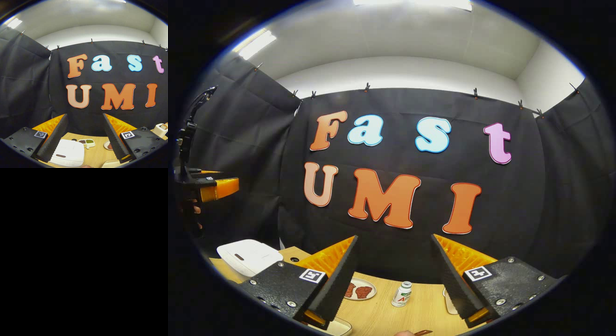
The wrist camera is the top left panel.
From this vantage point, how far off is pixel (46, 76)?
around 98.1 centimeters
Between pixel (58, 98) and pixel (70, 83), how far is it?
around 29.2 centimeters
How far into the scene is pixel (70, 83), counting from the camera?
around 89.5 centimeters
